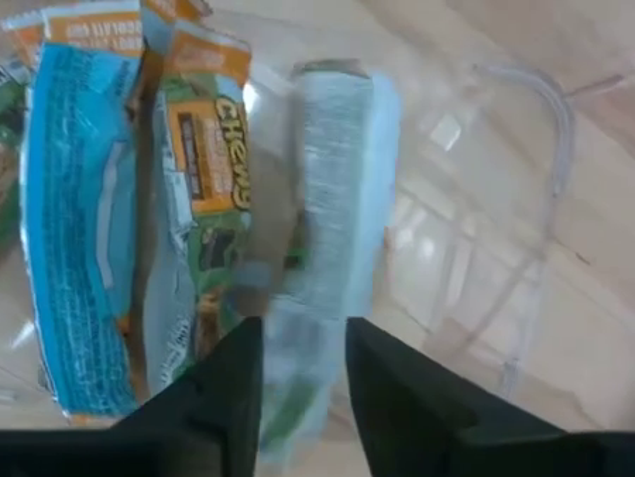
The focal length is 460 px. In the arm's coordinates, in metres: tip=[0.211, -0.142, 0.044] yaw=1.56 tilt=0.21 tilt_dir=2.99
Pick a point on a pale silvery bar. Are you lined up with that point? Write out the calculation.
Pale silvery bar: pixel (333, 254)
Spot straight below the gripper: (290, 296)
Offset right in the image ≈ 0.013 m
Offset up in the image ≈ 0.014 m
Image right, in the arm's axes = (cos(yaw), sin(yaw)) = (cos(1.56), sin(1.56)) = (0.011, 1.000)
Image up, in the arm's axes = (-sin(yaw), cos(yaw)) = (-1.000, 0.011)
Move = offset right × image right + offset up × image up = 0.013 × (0.011, 1.000) + 0.014 × (-1.000, 0.011) = (-0.014, 0.013) m
New position = tip + move = (0.211, -0.142) + (-0.014, 0.013) = (0.197, -0.129) m
Distance to move = √((-0.014)² + 0.013²) = 0.019 m
Lined up (within 0.02 m)? 0.019 < 0.02, so yes
